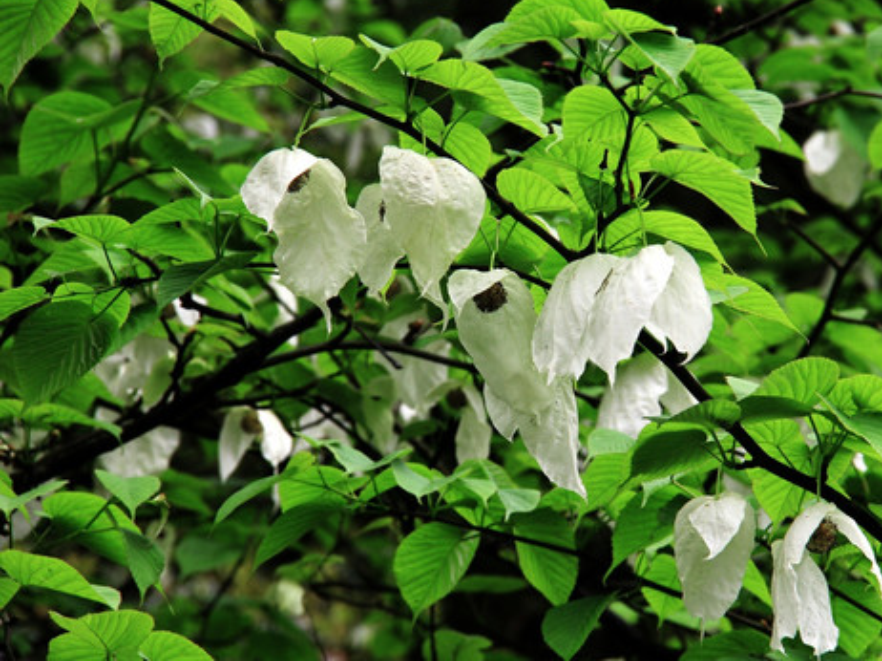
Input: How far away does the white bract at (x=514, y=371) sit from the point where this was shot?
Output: 0.99 meters
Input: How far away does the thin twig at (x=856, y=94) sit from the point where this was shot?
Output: 1.69 meters
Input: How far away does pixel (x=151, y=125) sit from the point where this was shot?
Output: 1.60 meters
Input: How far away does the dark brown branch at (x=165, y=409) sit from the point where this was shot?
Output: 1.39 meters
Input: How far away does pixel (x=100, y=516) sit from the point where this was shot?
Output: 1.23 meters
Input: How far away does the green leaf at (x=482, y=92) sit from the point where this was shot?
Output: 1.03 meters
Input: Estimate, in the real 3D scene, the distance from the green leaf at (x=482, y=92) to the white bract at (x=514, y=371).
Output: 0.19 meters
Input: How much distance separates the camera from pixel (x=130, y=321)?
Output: 1.23 meters
